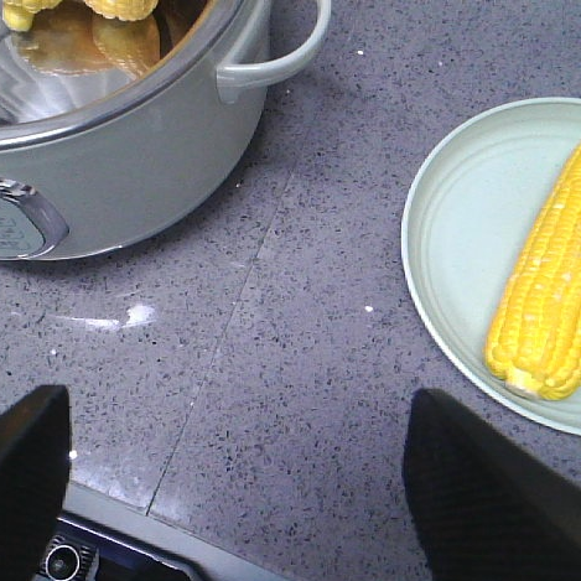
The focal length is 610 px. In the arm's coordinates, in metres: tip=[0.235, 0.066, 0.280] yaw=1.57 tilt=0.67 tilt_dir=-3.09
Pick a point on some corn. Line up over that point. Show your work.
Corn: pixel (561, 288)
Where the gripper would land: (257, 459)
Offset right in the image ≈ 0.151 m
Offset up in the image ≈ 0.084 m
Image right, in the arm's axes = (cos(yaw), sin(yaw)) = (cos(1.57), sin(1.57)) = (0.001, 1.000)
Image up, in the arm's axes = (-sin(yaw), cos(yaw)) = (-1.000, 0.001)
Move = offset right × image right + offset up × image up = 0.151 × (0.001, 1.000) + 0.084 × (-1.000, 0.001) = (-0.084, 0.151) m
Target = tip + move = (0.235, 0.066) + (-0.084, 0.151) = (0.151, 0.217) m
Distance to move = √((-0.084)² + 0.151²) = 0.173 m
Lined up before the move (within 0.02 m)? 0.173 ≥ 0.02, so no
